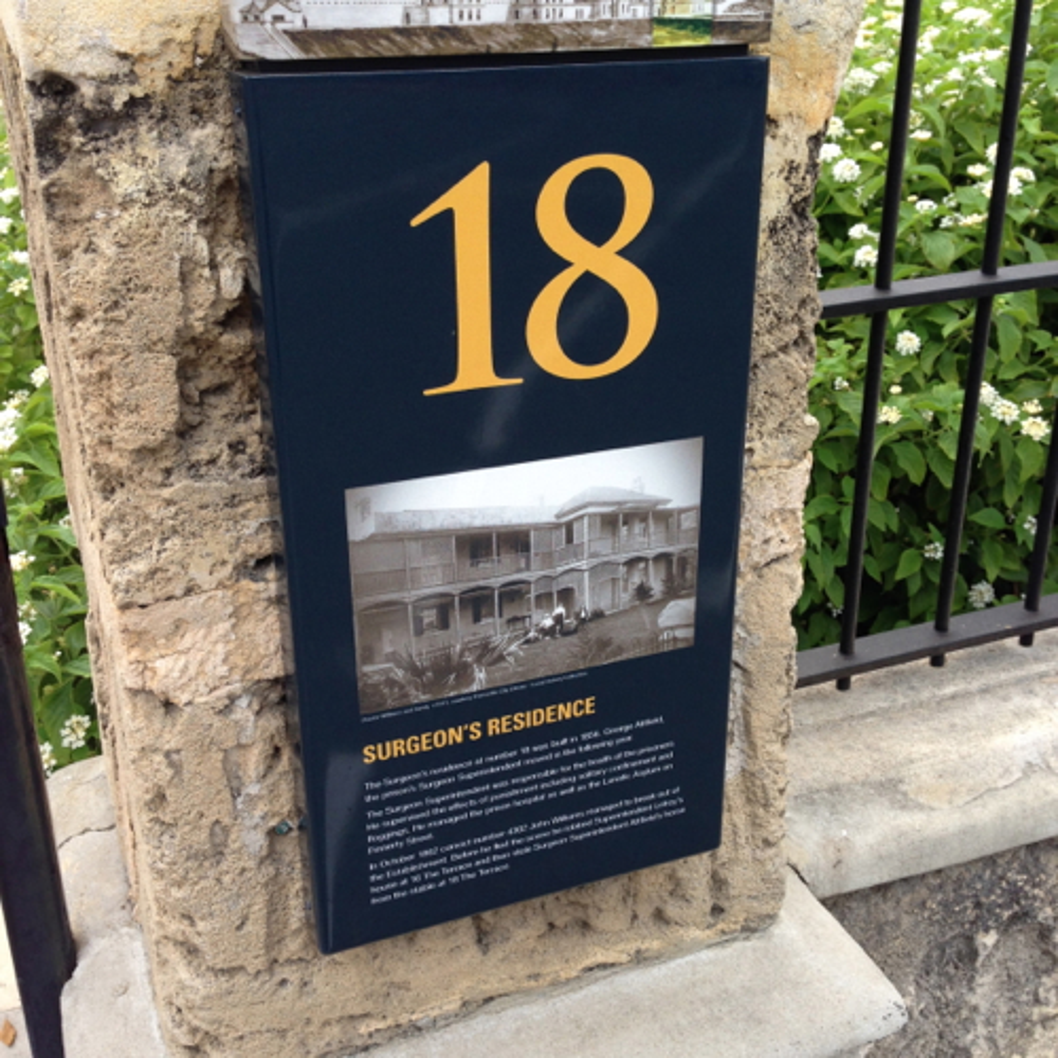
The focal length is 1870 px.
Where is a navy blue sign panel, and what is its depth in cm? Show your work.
Location: (508, 464)
Opposite edges: (489, 908), (521, 70)
Apparent size = sqrt((521 - 489)**2 + (908 - 70)**2) = 839 px
True size ~ 48.4 cm
Distance from the camera = focal length * true size / apparent size = 1870 * 48.4 / 839 = 107.9 cm
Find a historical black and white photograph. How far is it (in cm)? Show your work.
Location: (523, 570)
Opposite edges: (354, 616), (697, 523)
Apparent size = sqrt((697 - 354)**2 + (616 - 523)**2) = 355 px
True size ~ 21.0 cm
Distance from the camera = focal length * true size / apparent size = 1870 * 21.0 / 355 = 110.6 cm
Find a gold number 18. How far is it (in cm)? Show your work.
Location: (559, 286)
Opposite edges: (426, 390), (652, 189)
Apparent size = sqrt((652 - 426)**2 + (390 - 189)**2) = 302 px
True size ~ 16.9 cm
Distance from the camera = focal length * true size / apparent size = 1870 * 16.9 / 302 = 104.6 cm
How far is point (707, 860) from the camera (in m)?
1.297
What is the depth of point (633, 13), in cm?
101.5
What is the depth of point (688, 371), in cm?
110.8
